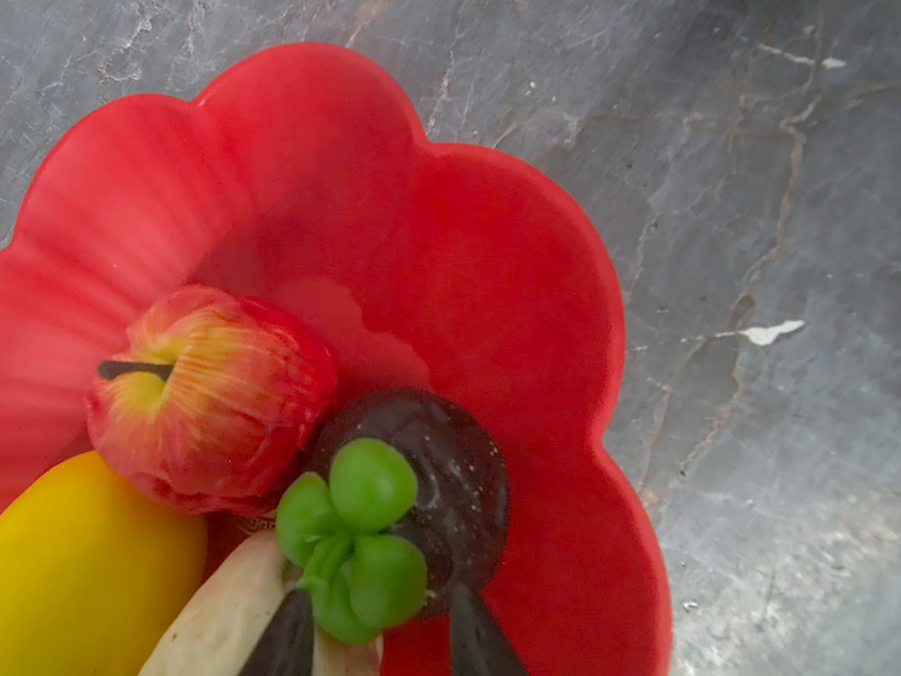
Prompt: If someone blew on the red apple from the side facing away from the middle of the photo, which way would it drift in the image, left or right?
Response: right

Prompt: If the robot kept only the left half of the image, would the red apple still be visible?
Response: yes

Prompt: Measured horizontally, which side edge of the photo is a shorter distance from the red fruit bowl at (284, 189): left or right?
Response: left

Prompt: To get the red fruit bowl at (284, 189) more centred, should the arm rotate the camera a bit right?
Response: no

